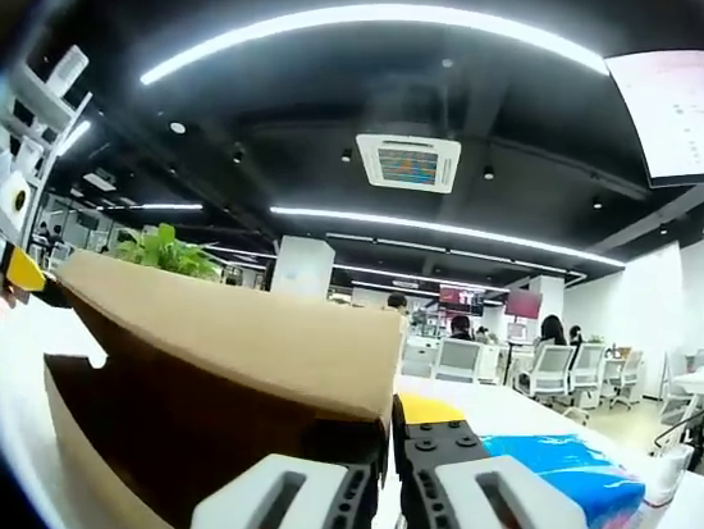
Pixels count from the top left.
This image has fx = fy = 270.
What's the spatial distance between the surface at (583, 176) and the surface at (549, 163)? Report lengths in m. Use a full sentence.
The direct distance between the surface at (583, 176) and the surface at (549, 163) works out to 0.486 m.
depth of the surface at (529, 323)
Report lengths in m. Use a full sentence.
The depth of the surface at (529, 323) is 3.202 m.
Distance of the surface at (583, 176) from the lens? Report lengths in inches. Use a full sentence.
Seen from the camera, the surface at (583, 176) lies at a depth of 77.8 in.
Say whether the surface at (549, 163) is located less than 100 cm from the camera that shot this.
Nope
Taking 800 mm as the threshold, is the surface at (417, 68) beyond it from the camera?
Yep
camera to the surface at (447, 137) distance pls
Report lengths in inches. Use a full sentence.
The surface at (447, 137) is at a depth of 86.2 in.
